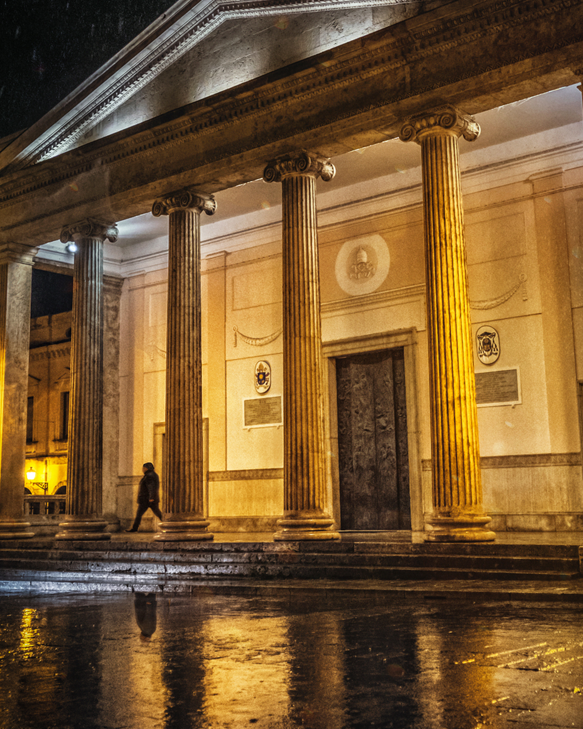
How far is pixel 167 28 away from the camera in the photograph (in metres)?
17.9

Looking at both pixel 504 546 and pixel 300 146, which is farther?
pixel 300 146

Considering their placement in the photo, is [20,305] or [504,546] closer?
[504,546]

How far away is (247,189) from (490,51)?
8153 millimetres

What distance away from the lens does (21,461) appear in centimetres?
2098

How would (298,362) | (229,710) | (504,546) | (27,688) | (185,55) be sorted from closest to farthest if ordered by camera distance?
(229,710), (27,688), (504,546), (298,362), (185,55)

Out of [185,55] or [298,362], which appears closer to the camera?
[298,362]

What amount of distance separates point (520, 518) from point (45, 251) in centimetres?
1338

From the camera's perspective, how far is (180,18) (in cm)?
1769

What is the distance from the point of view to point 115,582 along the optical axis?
15360 mm

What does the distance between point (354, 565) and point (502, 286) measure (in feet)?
22.7

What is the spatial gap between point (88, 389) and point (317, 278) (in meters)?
6.13

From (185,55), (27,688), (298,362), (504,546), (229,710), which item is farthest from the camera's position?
(185,55)

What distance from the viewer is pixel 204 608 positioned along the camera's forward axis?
1084 centimetres

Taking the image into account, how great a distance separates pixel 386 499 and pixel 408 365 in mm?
2893

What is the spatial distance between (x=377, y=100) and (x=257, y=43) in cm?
348

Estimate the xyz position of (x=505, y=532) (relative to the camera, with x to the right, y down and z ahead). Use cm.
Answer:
(402, 315, 1722)

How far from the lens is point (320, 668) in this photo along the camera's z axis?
6429mm

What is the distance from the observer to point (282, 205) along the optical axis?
1608 centimetres

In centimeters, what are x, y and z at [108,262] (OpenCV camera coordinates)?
(-508, -285, 2556)

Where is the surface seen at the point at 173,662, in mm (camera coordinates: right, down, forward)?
(-874, 2213, 6948)

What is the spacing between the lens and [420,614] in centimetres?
937

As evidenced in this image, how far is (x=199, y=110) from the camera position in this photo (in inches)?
672
